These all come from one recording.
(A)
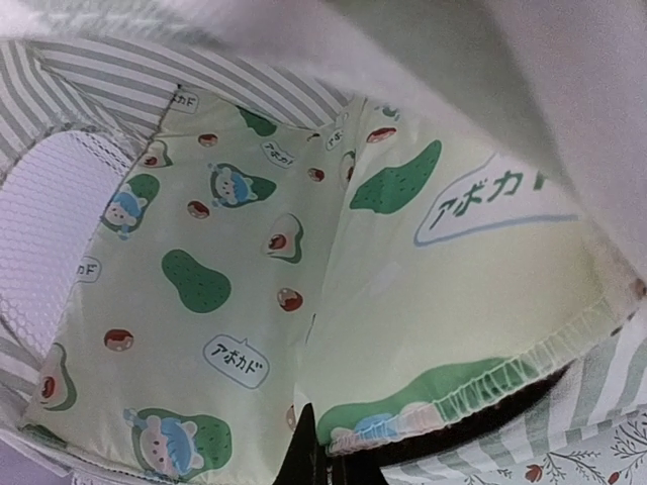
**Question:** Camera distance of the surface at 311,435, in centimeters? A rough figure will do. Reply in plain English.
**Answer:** The distance between the camera and the surface at 311,435 comes out to 7 centimetres.

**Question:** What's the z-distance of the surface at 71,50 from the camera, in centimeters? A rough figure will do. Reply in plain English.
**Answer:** Measured from the camera, the surface at 71,50 is 21 centimetres away.

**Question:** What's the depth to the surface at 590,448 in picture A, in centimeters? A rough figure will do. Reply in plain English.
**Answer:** The z-distance from the camera to the surface at 590,448 in picture A is 13 centimetres.

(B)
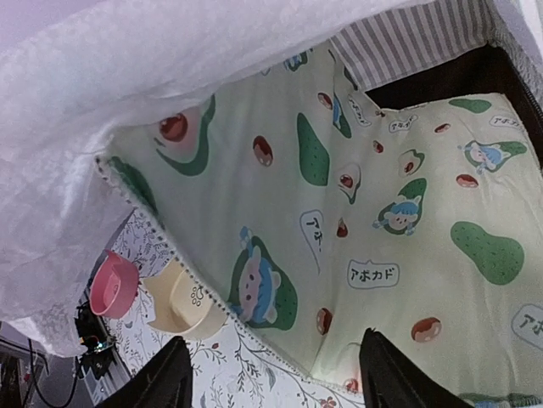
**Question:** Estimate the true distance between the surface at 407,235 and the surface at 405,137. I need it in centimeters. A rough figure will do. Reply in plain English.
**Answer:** The straight-line distance between the surface at 407,235 and the surface at 405,137 is 14 centimetres.

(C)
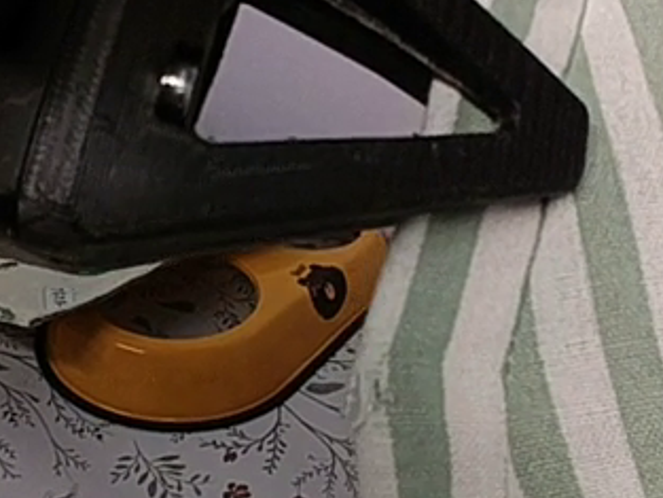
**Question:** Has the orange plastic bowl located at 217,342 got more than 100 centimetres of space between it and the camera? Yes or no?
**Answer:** No.

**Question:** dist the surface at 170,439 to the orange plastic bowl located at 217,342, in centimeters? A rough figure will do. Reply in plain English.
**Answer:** The distance separating the surface at 170,439 and the orange plastic bowl located at 217,342 is roughly 7 centimetres.

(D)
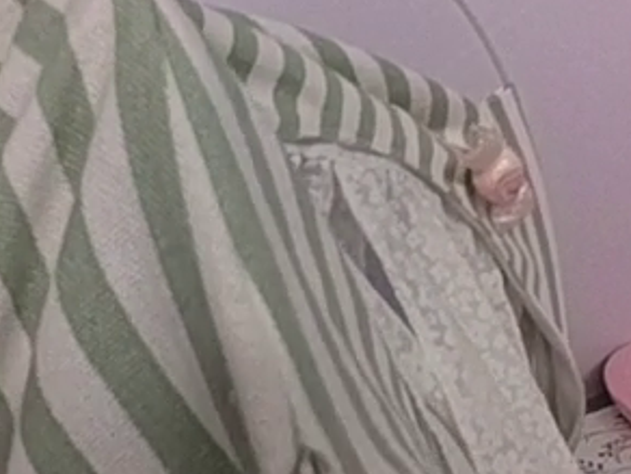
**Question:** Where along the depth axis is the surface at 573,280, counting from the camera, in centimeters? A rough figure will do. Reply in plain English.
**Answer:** The distance from the camera to the surface at 573,280 is 59 centimetres.

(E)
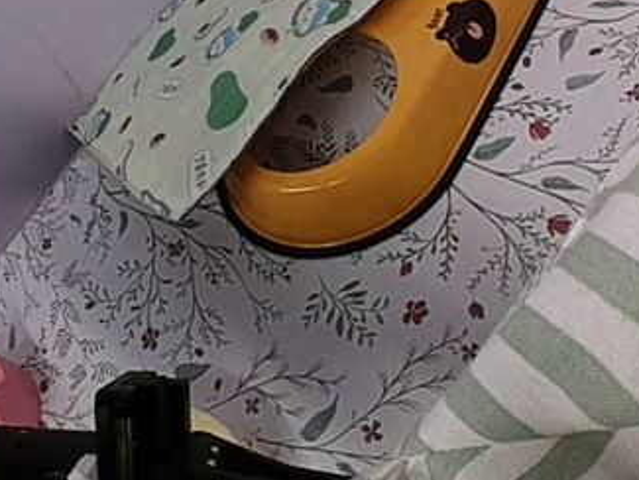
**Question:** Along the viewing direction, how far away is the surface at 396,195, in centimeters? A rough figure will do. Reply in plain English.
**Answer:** The depth of the surface at 396,195 is 45 centimetres.

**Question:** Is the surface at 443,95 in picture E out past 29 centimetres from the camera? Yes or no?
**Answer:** Yes.

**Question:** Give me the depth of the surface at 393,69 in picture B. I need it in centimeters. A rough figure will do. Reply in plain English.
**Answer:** The surface at 393,69 in picture B has a depth from the camera of 41 centimetres.

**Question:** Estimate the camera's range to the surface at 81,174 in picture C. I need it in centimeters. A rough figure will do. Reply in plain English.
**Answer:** The surface at 81,174 in picture C has a depth from the camera of 7 centimetres.

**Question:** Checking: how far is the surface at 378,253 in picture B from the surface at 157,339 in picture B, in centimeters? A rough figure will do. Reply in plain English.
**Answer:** Between the surface at 378,253 in picture B and the surface at 157,339 in picture B, the distance is 36 centimetres.

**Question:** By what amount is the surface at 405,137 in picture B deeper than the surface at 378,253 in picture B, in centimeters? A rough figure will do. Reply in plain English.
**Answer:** The additional distance from the camera to the surface at 405,137 in picture B, beyond the surface at 378,253 in picture B, is 9 centimetres.

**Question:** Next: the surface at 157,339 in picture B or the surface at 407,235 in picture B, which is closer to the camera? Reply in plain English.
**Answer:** Measured from the camera, the closer of the surface at 157,339 in picture B and the surface at 407,235 in picture B is the surface at 407,235 in picture B.

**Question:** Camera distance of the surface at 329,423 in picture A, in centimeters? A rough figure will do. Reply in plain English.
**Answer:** By my estimate, the surface at 329,423 in picture A is 8 centimetres from the camera.

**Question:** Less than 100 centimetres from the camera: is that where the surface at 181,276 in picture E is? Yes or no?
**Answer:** Yes.

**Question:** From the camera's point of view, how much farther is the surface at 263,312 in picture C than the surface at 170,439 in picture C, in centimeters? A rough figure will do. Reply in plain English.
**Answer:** The depth of the surface at 263,312 in picture C minus the depth of the surface at 170,439 in picture C comes out to 7 centimetres.

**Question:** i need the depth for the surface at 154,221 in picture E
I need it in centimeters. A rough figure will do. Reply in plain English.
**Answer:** Looking through the camera, the surface at 154,221 in picture E is about 55 centimetres away.

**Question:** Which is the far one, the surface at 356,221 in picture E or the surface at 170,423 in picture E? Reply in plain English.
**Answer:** Of the surface at 356,221 in picture E and the surface at 170,423 in picture E, the one with the larger depth is the surface at 356,221 in picture E.

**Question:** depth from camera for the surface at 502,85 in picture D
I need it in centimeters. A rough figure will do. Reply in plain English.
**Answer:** The surface at 502,85 in picture D is at a depth of 51 centimetres.

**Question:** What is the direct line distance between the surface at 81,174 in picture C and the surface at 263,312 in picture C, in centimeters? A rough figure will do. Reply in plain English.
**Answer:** The segment joining the surface at 81,174 in picture C and the surface at 263,312 in picture C has a length of 45 centimetres.

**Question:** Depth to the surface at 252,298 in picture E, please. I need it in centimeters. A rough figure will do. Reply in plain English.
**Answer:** Relative to the camera, the surface at 252,298 in picture E sits at a depth of 48 centimetres.

